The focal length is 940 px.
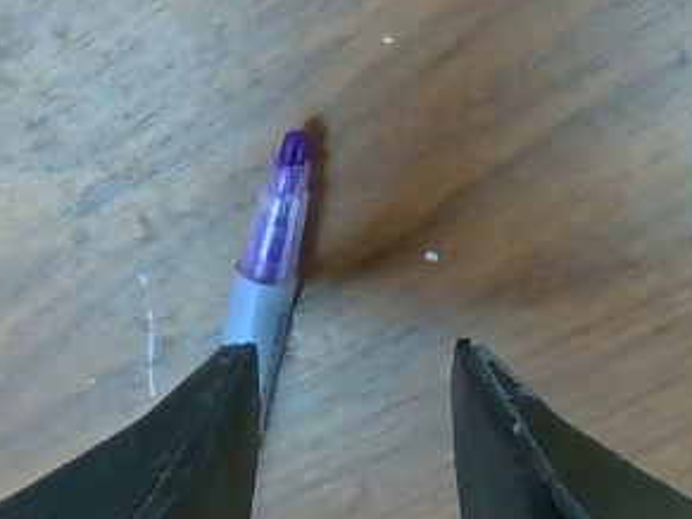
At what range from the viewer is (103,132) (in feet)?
0.529

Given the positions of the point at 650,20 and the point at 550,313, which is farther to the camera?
the point at 550,313

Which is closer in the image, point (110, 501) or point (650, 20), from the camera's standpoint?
point (110, 501)

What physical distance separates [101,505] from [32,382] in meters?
0.106

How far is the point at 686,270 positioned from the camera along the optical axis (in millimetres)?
158

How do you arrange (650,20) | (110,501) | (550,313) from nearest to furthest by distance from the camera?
(110,501) < (650,20) < (550,313)

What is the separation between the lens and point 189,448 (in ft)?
0.326

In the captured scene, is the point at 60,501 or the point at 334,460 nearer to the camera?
the point at 60,501

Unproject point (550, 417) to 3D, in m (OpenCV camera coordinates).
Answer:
(0.024, 0.019, 0.110)

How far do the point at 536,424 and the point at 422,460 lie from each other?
0.075 m

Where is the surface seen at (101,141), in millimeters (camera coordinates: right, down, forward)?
(-42, -20, 162)

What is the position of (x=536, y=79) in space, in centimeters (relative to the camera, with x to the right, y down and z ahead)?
(3.0, -2.9, 14.9)

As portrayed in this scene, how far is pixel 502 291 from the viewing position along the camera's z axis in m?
0.163

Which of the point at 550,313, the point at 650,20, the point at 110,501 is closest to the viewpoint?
the point at 110,501

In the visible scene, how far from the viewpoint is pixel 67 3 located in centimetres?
15.4

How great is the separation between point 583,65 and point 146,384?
9.9 cm

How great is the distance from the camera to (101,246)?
0.169 meters

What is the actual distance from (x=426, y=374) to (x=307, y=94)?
5.5 centimetres

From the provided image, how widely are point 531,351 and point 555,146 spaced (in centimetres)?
3.8

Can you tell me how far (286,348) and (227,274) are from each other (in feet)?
0.058

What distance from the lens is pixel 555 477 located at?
0.091 metres

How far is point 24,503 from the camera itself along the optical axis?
86 mm

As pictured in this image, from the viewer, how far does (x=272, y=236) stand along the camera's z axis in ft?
0.516
